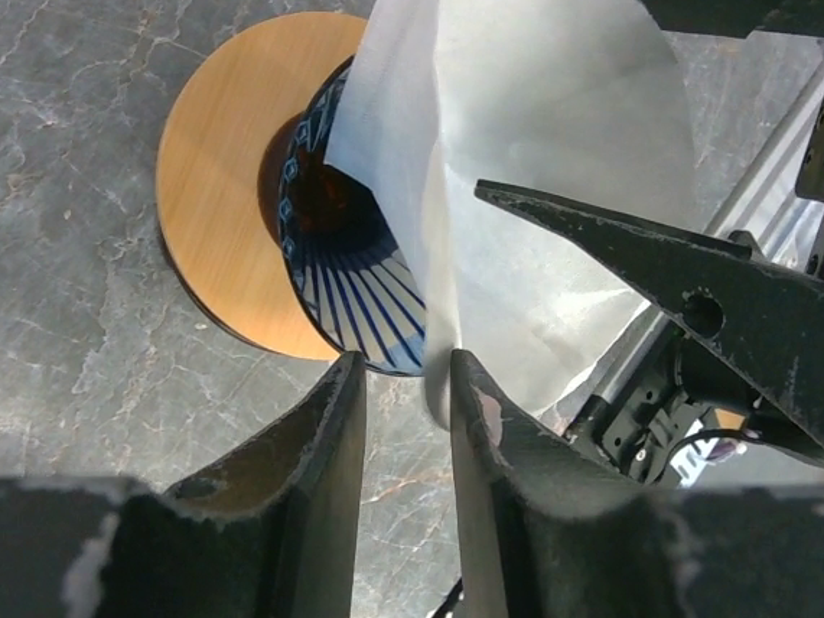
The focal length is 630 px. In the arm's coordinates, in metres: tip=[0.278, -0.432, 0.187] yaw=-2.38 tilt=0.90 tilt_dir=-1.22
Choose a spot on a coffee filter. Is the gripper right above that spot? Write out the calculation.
Coffee filter: pixel (514, 124)
Going straight down, the gripper lands at: (305, 323)
Gap right in the image ≈ 0.022 m
Gap up in the image ≈ 0.056 m
Image right, in the arm's axes = (cos(yaw), sin(yaw)) = (cos(-2.38), sin(-2.38)) = (-0.724, -0.690)
Image up, in the arm's axes = (-sin(yaw), cos(yaw)) = (0.690, -0.724)
Move = gap right × image right + gap up × image up = 0.022 × (-0.724, -0.690) + 0.056 × (0.690, -0.724) = (0.023, -0.056) m
Goal = tip + move = (0.278, -0.432) + (0.023, -0.056) = (0.301, -0.488) m
Distance to move = √(0.023² + (-0.056)²) = 0.061 m
Lined up (within 0.02 m)? 0.061 ≥ 0.02, so no
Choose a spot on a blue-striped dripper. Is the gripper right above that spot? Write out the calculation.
Blue-striped dripper: pixel (357, 272)
Going straight down, the gripper lands at: (305, 323)
Gap right in the image ≈ 0.012 m
Gap up in the image ≈ 0.019 m
Image right, in the arm's axes = (cos(yaw), sin(yaw)) = (cos(-2.38), sin(-2.38)) = (-0.724, -0.690)
Image up, in the arm's axes = (-sin(yaw), cos(yaw)) = (0.690, -0.724)
Move = gap right × image right + gap up × image up = 0.012 × (-0.724, -0.690) + 0.019 × (0.690, -0.724) = (0.004, -0.022) m
Goal = tip + move = (0.278, -0.432) + (0.004, -0.022) = (0.282, -0.454) m
Distance to move = √(0.004² + (-0.022)²) = 0.022 m
Lined up (within 0.02 m)? 0.022 ≥ 0.02, so no
